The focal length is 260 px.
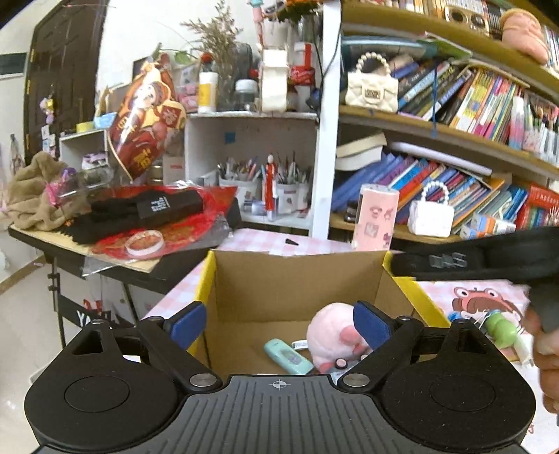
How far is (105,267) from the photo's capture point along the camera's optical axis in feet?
1.469

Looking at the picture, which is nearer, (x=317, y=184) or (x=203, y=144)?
(x=317, y=184)

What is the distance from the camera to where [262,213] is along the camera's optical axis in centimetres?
76.1

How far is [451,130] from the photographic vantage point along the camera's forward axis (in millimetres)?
491

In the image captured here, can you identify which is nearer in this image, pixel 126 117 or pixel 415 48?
pixel 415 48

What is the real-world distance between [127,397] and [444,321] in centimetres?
25.2

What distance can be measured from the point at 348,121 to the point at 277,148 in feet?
1.008

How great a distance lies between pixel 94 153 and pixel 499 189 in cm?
155.2

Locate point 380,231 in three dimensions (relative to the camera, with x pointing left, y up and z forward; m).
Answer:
(-0.201, 0.019, 0.501)

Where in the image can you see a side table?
[42,240]

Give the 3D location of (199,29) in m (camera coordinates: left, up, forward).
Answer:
(0.236, 0.609, 0.539)

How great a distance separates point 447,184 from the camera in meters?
0.597

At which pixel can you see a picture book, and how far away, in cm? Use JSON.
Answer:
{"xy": [481, 304], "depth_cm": 40.6}

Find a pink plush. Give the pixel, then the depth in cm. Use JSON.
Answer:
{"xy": [335, 335], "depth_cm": 26.2}

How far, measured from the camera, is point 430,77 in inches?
18.89

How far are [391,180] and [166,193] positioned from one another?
584mm

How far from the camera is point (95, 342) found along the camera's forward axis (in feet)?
0.237

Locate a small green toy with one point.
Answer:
[503,330]

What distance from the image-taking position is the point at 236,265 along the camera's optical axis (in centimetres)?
32.4

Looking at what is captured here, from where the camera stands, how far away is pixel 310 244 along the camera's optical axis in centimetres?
62.0

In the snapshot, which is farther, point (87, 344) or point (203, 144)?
point (203, 144)
